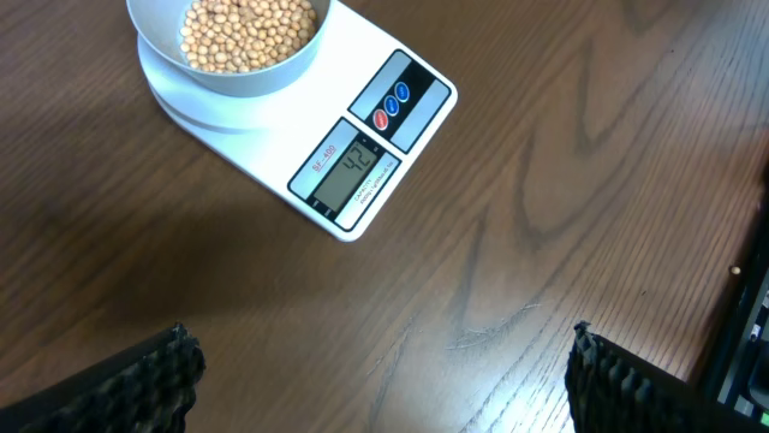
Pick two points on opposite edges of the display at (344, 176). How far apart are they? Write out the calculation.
Real size ~ 5.1 cm
Edges: (324, 203), (367, 148)
Size in pixels = sqrt((367 - 324)**2 + (203 - 148)**2) = 70 px
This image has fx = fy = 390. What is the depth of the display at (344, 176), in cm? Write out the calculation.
Distance from the camera = focal length * real size / size in pixels = 390 * 5.1 / 70 = 28.4 cm
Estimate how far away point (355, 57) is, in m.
0.295
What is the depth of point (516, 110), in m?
0.328
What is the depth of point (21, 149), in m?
0.275
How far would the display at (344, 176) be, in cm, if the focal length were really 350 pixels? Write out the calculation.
Distance from the camera = focal length * real size / size in pixels = 350 * 5.1 / 70 = 25.5 cm
